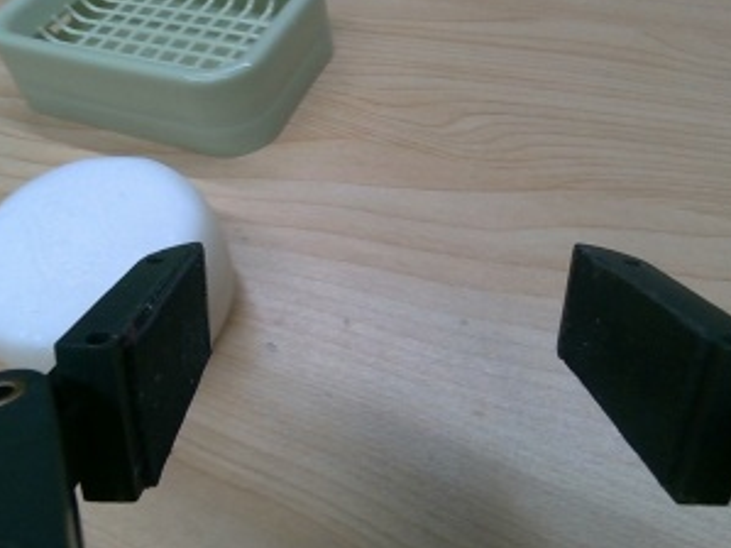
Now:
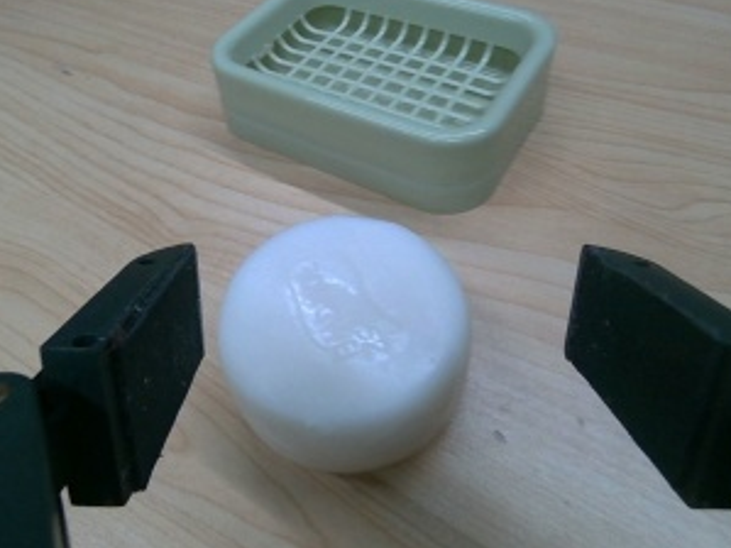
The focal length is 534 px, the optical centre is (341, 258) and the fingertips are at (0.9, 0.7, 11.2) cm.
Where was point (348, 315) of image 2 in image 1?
[84, 247]
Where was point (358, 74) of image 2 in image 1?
[146, 35]
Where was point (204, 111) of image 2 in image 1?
[4, 91]
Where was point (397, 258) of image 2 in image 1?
[140, 188]
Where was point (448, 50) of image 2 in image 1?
[235, 4]
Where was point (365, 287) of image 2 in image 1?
[104, 219]
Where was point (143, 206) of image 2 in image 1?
out of view
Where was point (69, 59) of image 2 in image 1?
out of view
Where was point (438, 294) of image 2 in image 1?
[178, 218]
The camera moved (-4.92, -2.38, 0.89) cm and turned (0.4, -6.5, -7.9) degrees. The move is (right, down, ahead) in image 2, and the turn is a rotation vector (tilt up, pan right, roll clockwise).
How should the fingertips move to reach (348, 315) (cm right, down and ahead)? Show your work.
Match in image 1: (84, 247)
Lens distortion: small
Corrected for the turn = (84, 247) rotated by (-0.4, 6.5, 7.9) degrees = (158, 222)
Parallax in x = 158 - 348 = -190 px
Pixels from centre = 158 - 341 = -183 px
Depth = (focal length * move right - pixels from centre * move ahead) / parallax = (534 * (-4.92) - (-183) * 0.89) / (-190) = (-2627.28 - (-162.87)) / (-190) = -2464.41 / (-190) = 13.0 cm
Right of the camera = (x - centre x) * depth / focal length = (348 - 341) * 13.0 / 534 = 0.2 cm
Down from the camera = (y - centre y) * depth / focal length = (315 - 258) * 13.0 / 534 = 1.4 cm
From the fingertips = (right, down, depth) - fingertips = (0.2, 1.4, 13.0) - (0.9, 0.7, 11.2) = (-0.7, 0.7, 1.8) cm
Between the fingers? maybe
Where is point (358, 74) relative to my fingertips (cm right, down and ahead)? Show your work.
Match in image 1: (146, 35)
Lens distortion: small
Corrected for the turn = (146, 35) rotated by (-0.4, 6.5, 7.9) degrees = (243, 26)
Parallax in x = 243 - 358 = -115 px
Pixels from centre = 243 - 341 = -98 px
Depth = (focal length * move right - pixels from centre * move ahead) / parallax = (534 * (-4.92) - (-98) * 0.89) / (-115) = (-2627.28 - (-87.22)) / (-115) = -2540.06 / (-115) = 22.1 cm
Right of the camera = (x - centre x) * depth / focal length = (358 - 341) * 22.1 / 534 = 0.7 cm
Down from the camera = (y - centre y) * depth / focal length = (74 - 258) * 22.1 / 534 = -7.6 cm
From the fingertips = (right, down, depth) - fingertips = (0.7, -7.6, 22.1) - (0.9, 0.7, 11.2) = (-0.2, -8.3, 10.9) cm
Between the fingers? no
